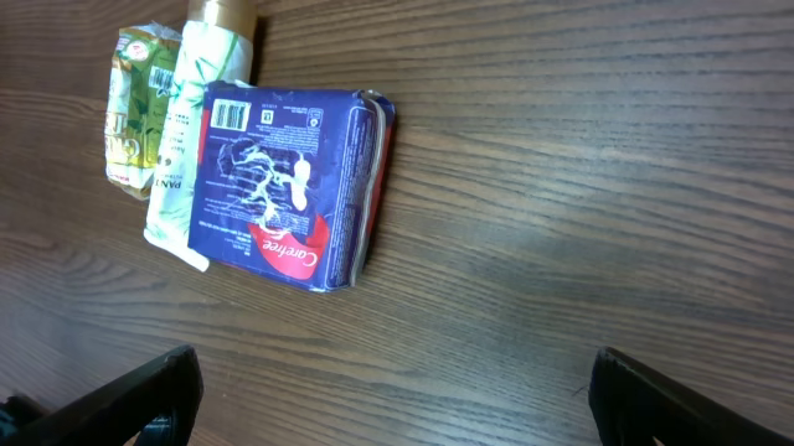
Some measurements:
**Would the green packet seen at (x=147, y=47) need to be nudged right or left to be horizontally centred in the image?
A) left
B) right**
B)

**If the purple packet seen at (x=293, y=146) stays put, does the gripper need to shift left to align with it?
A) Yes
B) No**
A)

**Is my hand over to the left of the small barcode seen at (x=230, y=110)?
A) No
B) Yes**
A)

